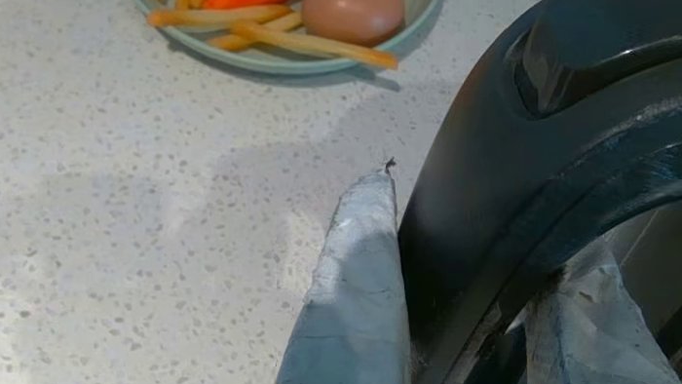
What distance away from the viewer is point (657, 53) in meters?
0.079

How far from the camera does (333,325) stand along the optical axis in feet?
0.299

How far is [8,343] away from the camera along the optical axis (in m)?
0.292

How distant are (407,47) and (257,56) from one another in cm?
9.7

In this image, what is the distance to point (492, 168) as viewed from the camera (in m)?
0.091

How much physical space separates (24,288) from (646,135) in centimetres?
29.8

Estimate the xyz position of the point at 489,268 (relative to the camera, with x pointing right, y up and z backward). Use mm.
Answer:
(22, -12, -92)

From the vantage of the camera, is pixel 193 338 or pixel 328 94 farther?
pixel 328 94

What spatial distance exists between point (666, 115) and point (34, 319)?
0.295 metres

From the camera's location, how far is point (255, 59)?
1.163 feet

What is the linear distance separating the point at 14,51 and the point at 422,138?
0.231 meters

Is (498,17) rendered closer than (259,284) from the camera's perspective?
No

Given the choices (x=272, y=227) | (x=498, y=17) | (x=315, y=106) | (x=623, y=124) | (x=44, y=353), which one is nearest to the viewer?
(x=623, y=124)

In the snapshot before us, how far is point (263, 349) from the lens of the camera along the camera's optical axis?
0.996 ft

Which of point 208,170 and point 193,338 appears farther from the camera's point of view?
point 208,170

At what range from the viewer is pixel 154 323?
304 mm

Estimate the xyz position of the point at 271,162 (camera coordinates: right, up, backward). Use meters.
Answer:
(-0.038, 0.016, -0.353)

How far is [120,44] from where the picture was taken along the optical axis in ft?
1.236

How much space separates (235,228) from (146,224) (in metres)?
0.044

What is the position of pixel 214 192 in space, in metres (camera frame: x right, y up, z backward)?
(-0.066, -0.001, -0.340)

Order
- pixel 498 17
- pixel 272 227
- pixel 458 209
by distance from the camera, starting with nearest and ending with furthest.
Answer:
1. pixel 458 209
2. pixel 272 227
3. pixel 498 17

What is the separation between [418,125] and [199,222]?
5.49 inches

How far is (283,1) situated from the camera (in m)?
0.390
